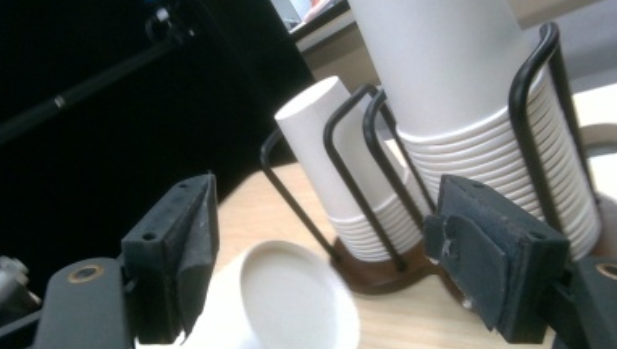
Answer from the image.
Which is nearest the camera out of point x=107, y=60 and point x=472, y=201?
point x=472, y=201

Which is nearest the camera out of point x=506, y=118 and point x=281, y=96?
point x=506, y=118

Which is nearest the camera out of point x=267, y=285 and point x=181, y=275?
point x=181, y=275

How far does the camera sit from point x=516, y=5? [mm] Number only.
1360

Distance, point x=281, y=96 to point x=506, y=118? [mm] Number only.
1309

